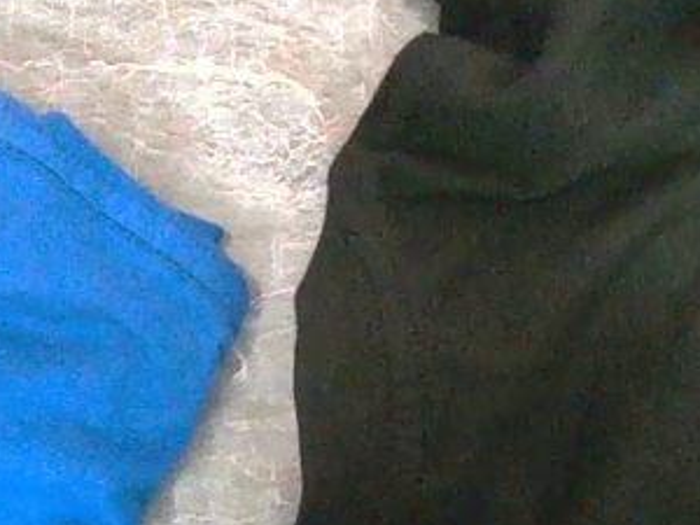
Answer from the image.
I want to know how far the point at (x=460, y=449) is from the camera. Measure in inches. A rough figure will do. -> From where the picture was taken, the point at (x=460, y=449) is about 9 in away.
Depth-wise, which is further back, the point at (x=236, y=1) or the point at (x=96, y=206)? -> Between the point at (x=236, y=1) and the point at (x=96, y=206), the greater distance from the camera belongs to the point at (x=236, y=1).
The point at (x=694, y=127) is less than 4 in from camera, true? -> no
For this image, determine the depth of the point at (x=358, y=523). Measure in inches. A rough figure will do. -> The estimated depth of the point at (x=358, y=523) from the camera is 8 in.
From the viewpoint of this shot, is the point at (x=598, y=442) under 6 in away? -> no
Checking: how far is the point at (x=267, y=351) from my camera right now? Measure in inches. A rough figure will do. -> Seen from the camera, the point at (x=267, y=351) lies at a depth of 9 in.
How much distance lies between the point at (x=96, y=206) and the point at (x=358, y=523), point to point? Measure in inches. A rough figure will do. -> The point at (x=96, y=206) and the point at (x=358, y=523) sit about 4 in from each other.
